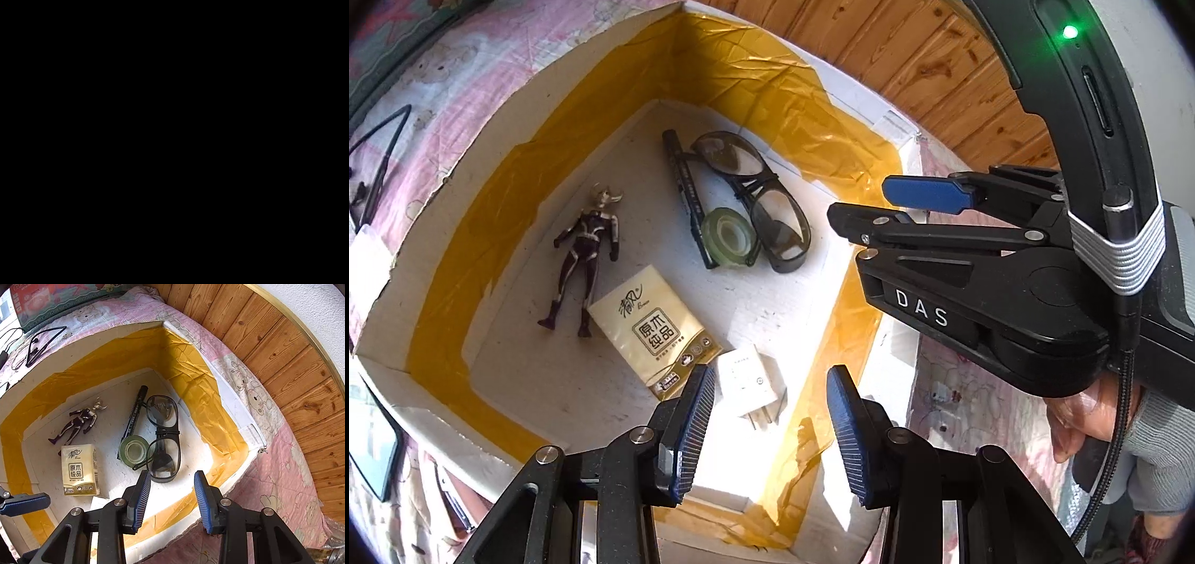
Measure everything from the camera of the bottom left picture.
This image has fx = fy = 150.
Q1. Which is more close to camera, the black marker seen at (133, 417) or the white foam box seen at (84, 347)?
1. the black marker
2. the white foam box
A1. 2.

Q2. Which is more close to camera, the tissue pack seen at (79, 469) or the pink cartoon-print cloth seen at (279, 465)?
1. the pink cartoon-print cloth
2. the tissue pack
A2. 2.

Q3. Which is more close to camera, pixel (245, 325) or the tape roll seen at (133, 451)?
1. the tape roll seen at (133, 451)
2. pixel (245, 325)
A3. 1.

